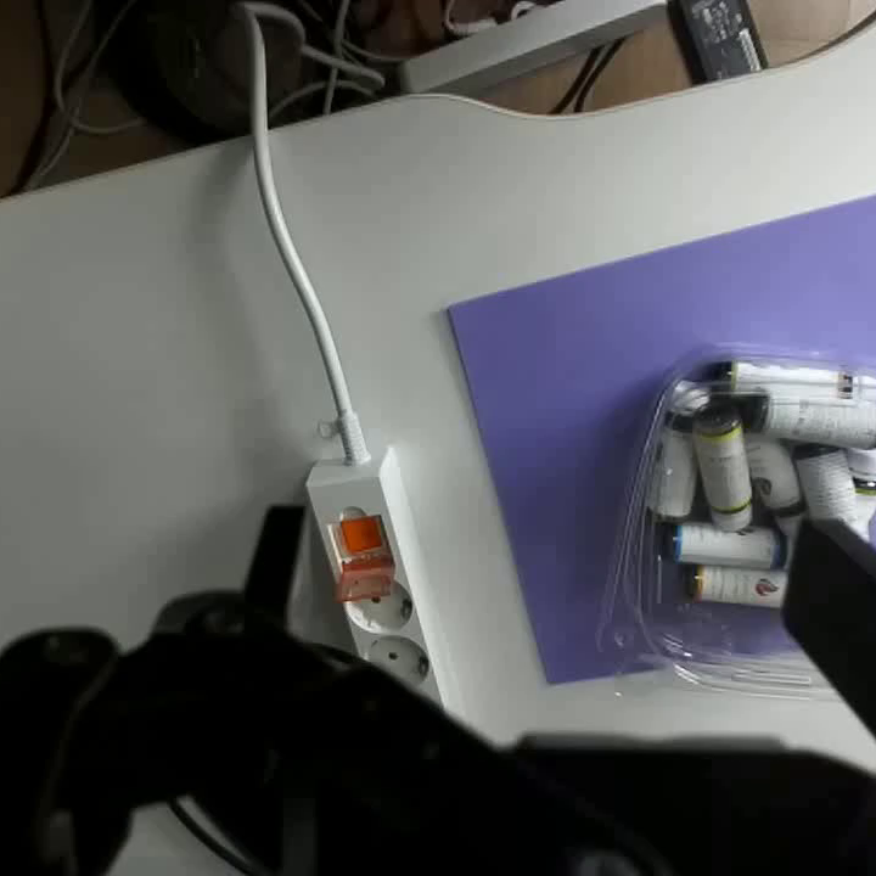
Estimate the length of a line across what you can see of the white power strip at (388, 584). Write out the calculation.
Actual span ~ 5.3 cm
Endpoints: (340, 598), (424, 575)
Span in pixels = sqrt((424 - 340)**2 + (598 - 575)**2) = 87 px
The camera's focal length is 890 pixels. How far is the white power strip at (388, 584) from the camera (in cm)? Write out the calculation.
Depth = focal length * actual span / span in pixels = 890 * 5.3 / 87 = 54.2 cm
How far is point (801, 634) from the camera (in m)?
0.154
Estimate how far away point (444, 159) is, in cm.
47.4
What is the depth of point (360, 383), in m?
0.528
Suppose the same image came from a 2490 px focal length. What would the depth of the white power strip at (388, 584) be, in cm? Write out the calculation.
Depth = focal length * actual span / span in pixels = 2490 * 5.3 / 87 = 151.7 cm
